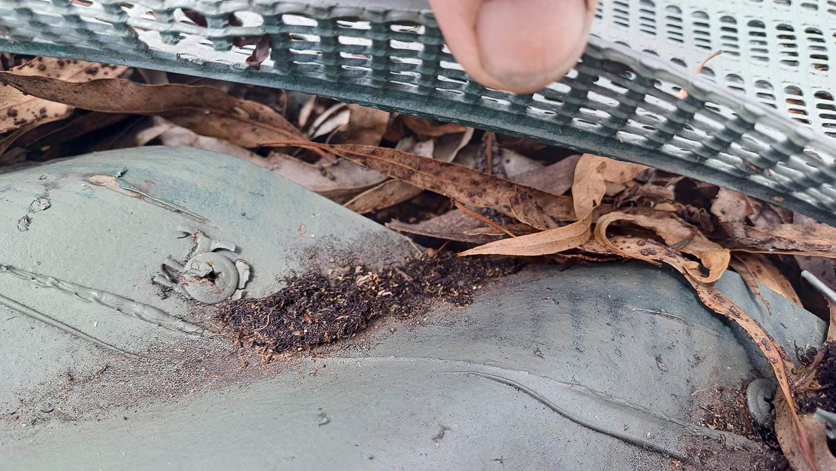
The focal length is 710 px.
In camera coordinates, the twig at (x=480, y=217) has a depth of 14 centimetres.
